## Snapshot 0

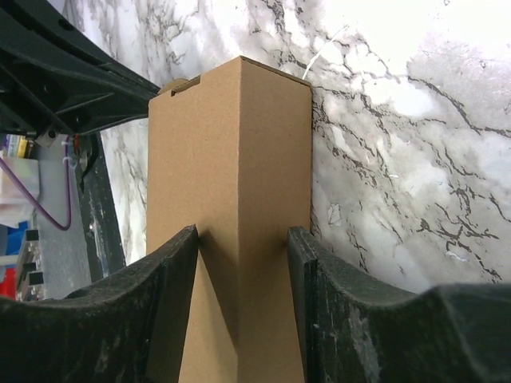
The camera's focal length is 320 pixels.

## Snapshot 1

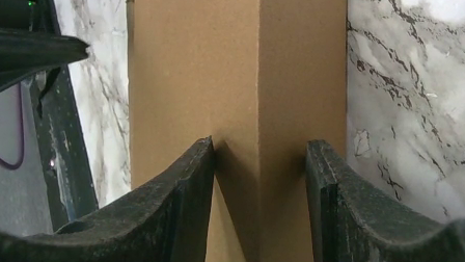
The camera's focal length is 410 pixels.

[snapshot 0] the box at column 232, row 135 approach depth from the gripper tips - 2.5 cm
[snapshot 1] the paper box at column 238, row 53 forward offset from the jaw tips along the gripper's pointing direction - 2.0 cm
